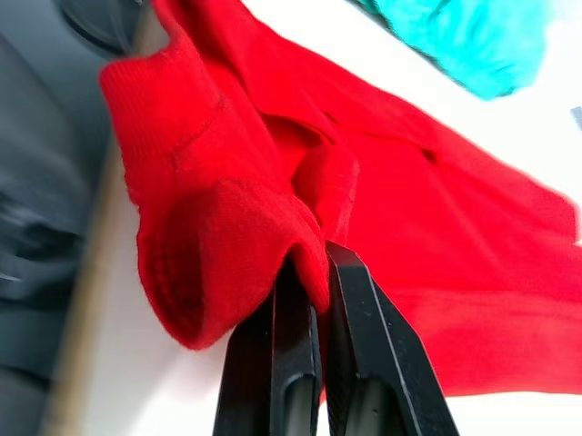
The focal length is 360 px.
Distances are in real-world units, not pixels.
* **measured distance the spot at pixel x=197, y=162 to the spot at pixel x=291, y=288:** 3.9 cm.
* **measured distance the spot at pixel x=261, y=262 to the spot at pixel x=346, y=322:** 1.8 cm.
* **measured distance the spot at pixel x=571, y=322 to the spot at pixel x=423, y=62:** 24.7 cm.
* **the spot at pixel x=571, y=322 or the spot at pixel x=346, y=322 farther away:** The spot at pixel x=571, y=322.
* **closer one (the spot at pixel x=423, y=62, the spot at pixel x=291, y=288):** The spot at pixel x=291, y=288.
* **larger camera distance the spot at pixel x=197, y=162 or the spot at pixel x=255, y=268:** The spot at pixel x=197, y=162.
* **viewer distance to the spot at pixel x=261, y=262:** 6.1 cm.
